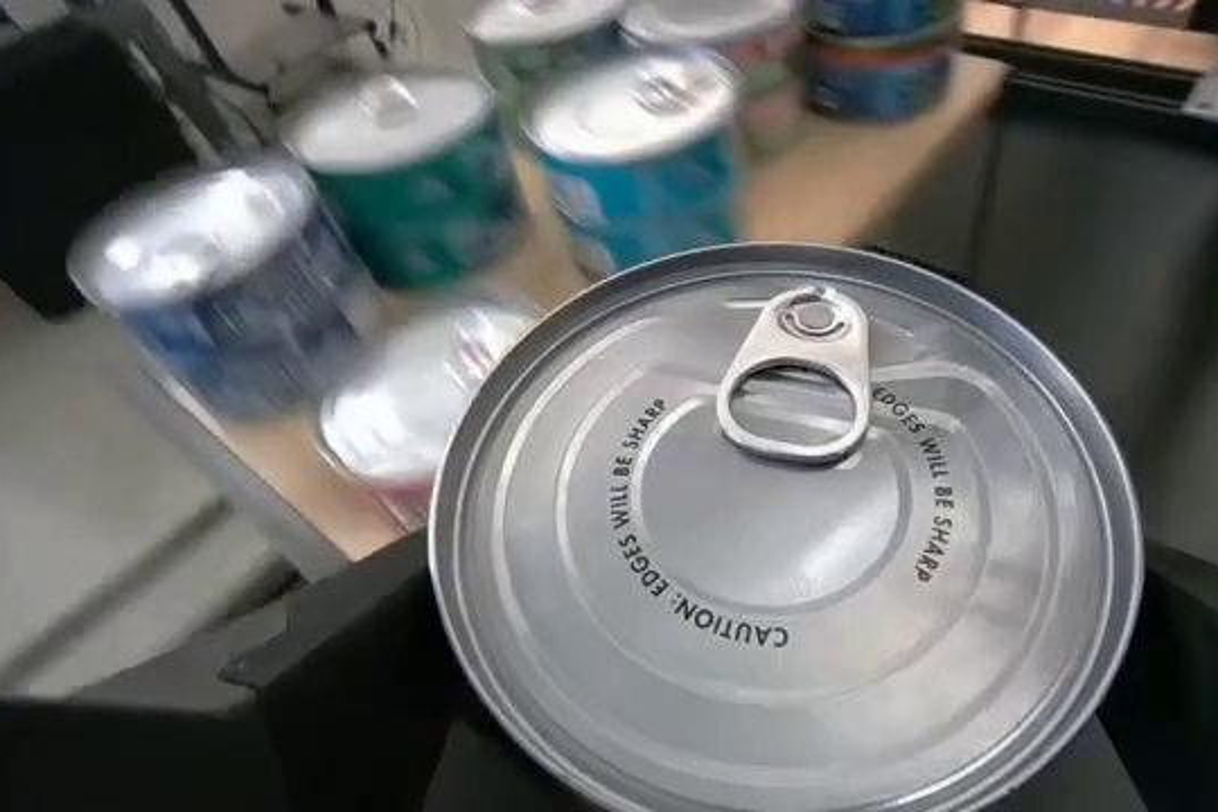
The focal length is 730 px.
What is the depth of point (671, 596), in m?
0.086
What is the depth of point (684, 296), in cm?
11.5
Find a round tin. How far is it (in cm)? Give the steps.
Pixel: (788, 531)
Opposite edges: (429, 528), (1140, 528)
Size in pixels = 1140 - 429 = 711 px
Real size ≈ 8.6 cm
Distance from the camera = focal length × real size / size in pixels = 730 × 8.6 / 711 = 8.8 cm
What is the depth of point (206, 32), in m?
2.755
